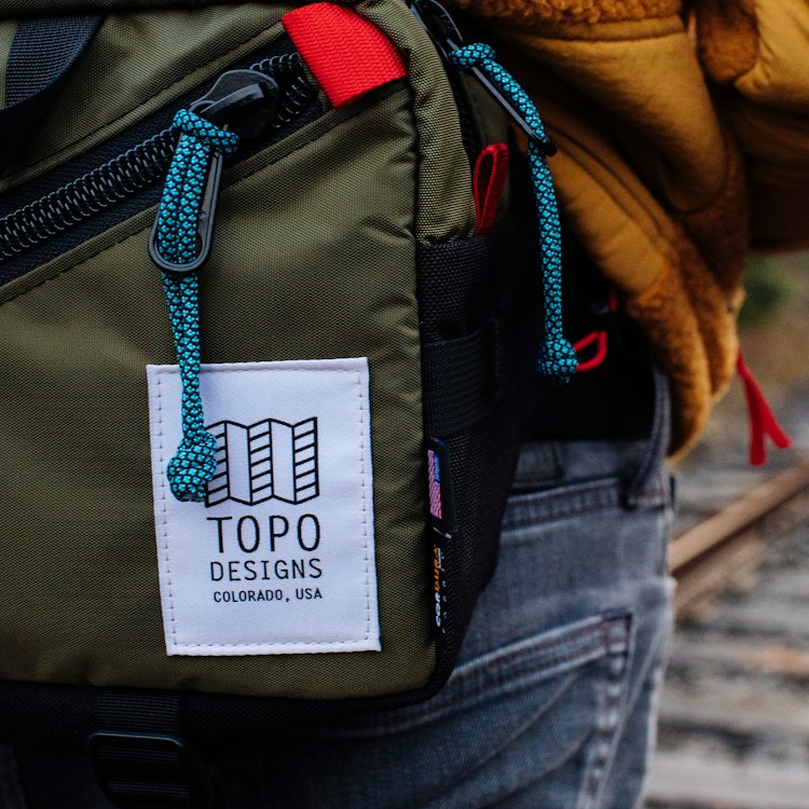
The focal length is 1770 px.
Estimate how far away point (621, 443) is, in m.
0.60
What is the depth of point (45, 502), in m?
0.51
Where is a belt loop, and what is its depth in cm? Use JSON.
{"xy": [652, 442], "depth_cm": 60.4}
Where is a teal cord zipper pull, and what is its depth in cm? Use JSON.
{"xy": [194, 247], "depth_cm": 48.8}
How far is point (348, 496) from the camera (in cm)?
50.5
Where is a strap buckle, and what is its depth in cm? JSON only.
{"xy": [151, 772], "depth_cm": 51.6}
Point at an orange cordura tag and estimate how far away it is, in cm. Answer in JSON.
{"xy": [343, 51], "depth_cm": 49.0}
